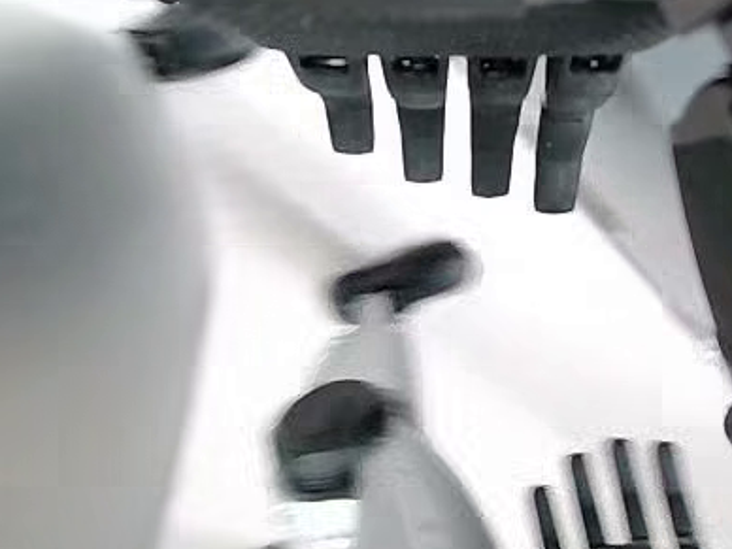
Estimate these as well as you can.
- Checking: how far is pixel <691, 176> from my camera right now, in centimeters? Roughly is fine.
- 7 cm
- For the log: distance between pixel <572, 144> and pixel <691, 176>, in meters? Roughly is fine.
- 0.07 m
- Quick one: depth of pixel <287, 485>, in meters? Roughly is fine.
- 0.40 m
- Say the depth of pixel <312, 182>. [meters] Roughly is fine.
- 0.63 m
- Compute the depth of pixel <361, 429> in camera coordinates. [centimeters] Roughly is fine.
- 37 cm
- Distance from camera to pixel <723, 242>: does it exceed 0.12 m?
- Nope
